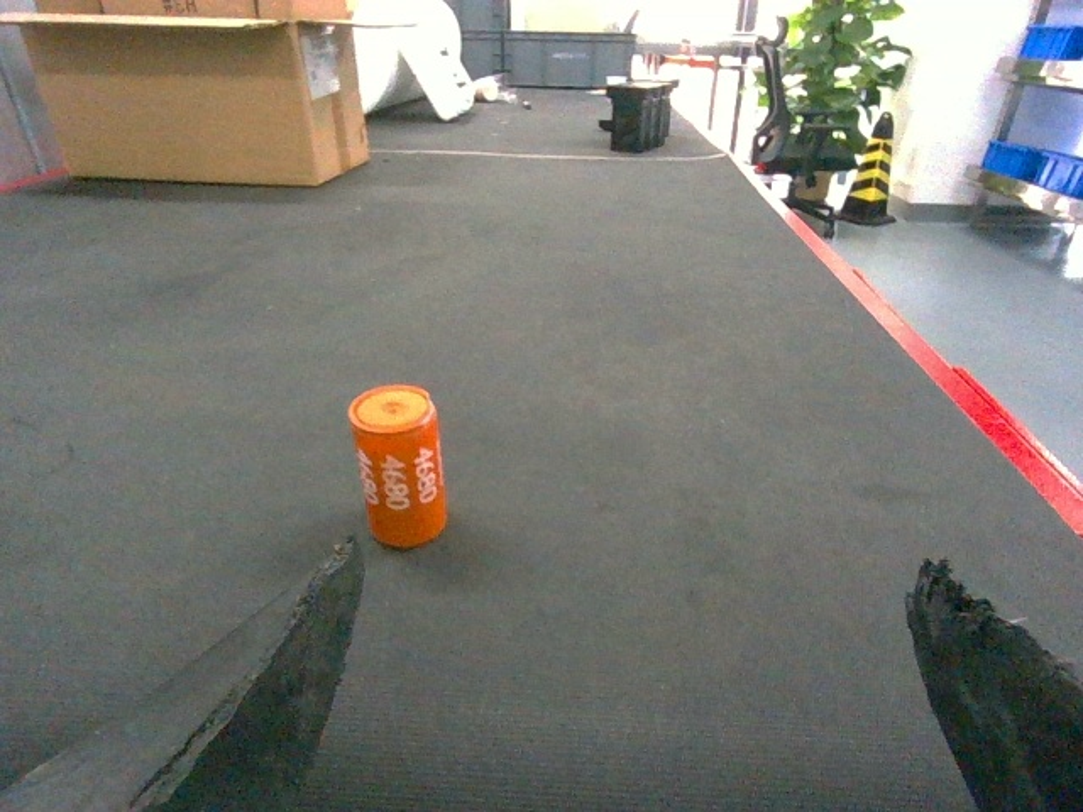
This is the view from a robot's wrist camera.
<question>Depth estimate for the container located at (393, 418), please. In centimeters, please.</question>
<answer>35.1 centimeters from the camera.</answer>
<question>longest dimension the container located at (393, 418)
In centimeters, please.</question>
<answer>Roughly 9.1 centimeters at its longest.</answer>
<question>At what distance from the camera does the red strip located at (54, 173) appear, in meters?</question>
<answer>1.244 meters from the camera.</answer>
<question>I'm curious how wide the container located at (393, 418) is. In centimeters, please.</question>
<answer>It measures about 4.2 centimeters.</answer>
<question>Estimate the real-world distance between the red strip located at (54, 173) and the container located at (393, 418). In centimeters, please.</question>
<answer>Roughly 130.4 centimeters.</answer>
